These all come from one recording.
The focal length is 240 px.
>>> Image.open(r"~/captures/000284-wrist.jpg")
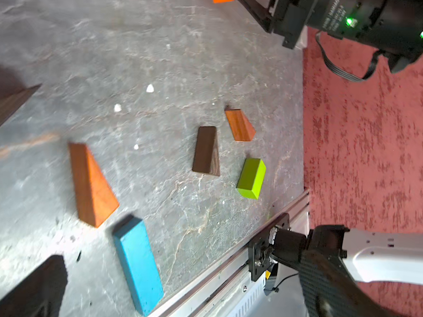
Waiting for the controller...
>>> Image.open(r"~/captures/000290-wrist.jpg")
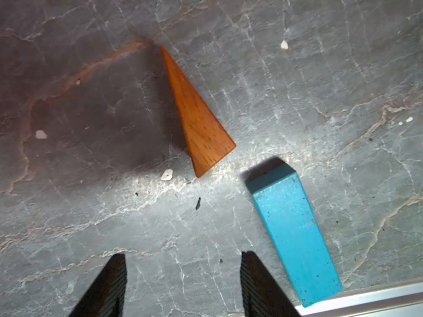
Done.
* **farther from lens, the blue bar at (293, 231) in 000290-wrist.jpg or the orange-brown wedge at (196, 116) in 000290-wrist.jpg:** blue bar
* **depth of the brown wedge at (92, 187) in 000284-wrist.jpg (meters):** 0.187
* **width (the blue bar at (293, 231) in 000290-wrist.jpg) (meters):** 0.029
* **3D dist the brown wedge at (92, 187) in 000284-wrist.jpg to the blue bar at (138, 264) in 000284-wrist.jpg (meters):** 0.103
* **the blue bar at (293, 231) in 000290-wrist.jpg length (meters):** 0.097
